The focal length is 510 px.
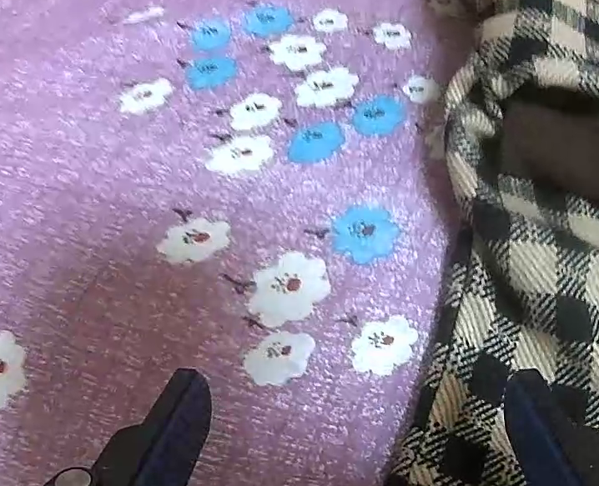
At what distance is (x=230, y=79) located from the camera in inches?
8.00

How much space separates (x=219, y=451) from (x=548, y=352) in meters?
0.10

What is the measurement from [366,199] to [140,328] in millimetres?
86

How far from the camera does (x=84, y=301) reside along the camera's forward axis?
0.15 metres

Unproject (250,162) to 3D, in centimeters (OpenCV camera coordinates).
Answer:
(-1.8, -2.9, 18.2)

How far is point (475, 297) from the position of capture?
148 mm

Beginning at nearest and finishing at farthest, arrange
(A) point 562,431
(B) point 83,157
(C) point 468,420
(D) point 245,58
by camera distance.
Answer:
(A) point 562,431
(C) point 468,420
(B) point 83,157
(D) point 245,58

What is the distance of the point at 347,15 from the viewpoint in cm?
22.9

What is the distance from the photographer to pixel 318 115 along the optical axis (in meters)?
0.19

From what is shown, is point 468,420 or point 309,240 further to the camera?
point 309,240

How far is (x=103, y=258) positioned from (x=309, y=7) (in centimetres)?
15.4

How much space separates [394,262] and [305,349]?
0.134ft

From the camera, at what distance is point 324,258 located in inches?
6.40

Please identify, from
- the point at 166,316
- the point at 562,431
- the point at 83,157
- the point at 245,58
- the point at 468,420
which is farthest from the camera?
the point at 245,58

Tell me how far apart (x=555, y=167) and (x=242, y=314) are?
11.2 centimetres

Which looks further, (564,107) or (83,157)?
(83,157)

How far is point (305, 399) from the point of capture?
0.14 meters

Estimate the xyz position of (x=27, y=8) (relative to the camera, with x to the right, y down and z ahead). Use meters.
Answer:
(-0.154, -0.127, 0.235)

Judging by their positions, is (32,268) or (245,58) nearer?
(32,268)

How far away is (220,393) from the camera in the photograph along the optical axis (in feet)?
0.46

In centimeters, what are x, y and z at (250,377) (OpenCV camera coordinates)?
(-1.4, 3.8, 14.3)

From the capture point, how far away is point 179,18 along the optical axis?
22.4cm

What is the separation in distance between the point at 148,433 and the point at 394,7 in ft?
0.74
